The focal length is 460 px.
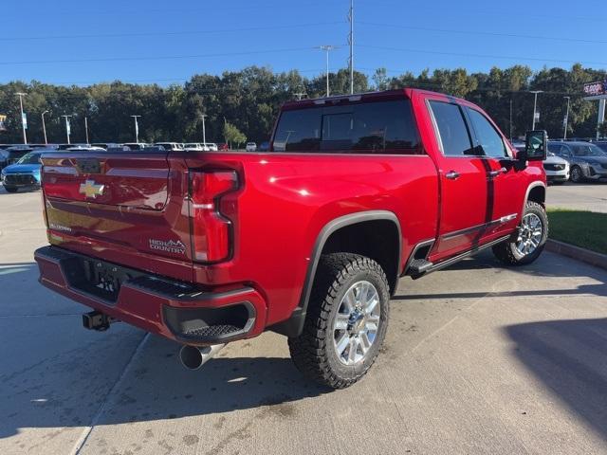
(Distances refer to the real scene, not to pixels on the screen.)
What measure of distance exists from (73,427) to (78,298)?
780mm

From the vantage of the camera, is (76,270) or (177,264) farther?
(76,270)

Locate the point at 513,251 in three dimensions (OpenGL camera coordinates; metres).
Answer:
(2.71, -0.31, -5.96)

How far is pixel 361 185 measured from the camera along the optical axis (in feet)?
9.88

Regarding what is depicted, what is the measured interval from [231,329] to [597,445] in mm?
2091

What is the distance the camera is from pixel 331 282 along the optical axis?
2.88 m

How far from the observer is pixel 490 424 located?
8.96ft

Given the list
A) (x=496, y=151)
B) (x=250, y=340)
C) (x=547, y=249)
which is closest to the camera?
(x=250, y=340)

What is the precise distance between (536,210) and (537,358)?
2948 millimetres

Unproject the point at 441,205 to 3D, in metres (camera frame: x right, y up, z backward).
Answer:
(1.16, 0.19, -3.87)

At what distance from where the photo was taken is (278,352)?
12.3 feet

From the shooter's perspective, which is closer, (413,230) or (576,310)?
(413,230)

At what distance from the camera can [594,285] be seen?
17.3 ft

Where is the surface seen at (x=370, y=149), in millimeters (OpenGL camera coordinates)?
(607, 710, -4188)

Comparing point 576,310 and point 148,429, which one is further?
point 576,310

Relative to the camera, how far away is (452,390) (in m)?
3.11

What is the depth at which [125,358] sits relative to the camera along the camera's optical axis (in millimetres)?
3678

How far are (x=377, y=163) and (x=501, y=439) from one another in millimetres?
1838

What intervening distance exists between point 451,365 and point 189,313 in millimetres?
2117

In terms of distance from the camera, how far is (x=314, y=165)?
8.83 ft

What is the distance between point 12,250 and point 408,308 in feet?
20.7

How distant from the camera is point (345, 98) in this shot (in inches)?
170

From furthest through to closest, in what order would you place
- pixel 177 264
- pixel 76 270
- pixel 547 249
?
pixel 547 249
pixel 76 270
pixel 177 264
